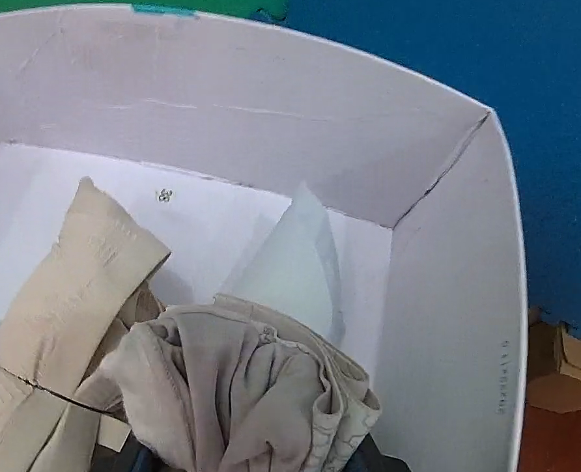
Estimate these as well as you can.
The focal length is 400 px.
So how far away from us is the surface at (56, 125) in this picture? About 20.2 centimetres
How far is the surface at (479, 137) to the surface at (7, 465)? About 21.4 centimetres
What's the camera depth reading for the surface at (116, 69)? About 16.7 centimetres
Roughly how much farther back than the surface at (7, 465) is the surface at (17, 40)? About 6.1 centimetres
